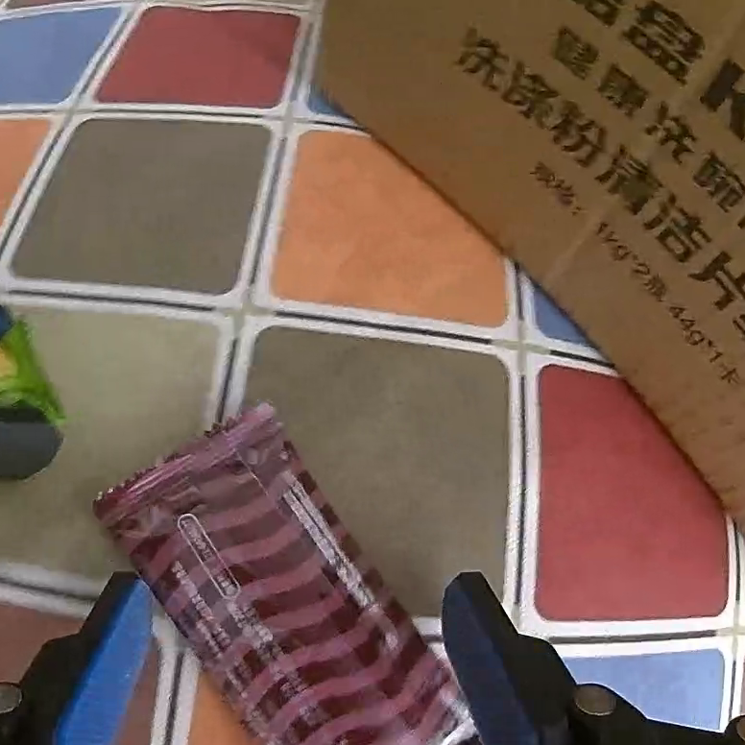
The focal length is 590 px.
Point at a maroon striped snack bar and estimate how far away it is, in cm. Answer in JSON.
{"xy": [323, 665], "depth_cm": 11.4}
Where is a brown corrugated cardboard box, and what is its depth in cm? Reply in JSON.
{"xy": [659, 19], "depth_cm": 7.4}
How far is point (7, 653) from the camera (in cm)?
11.7
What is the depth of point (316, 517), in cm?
12.7
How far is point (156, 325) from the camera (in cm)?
14.7
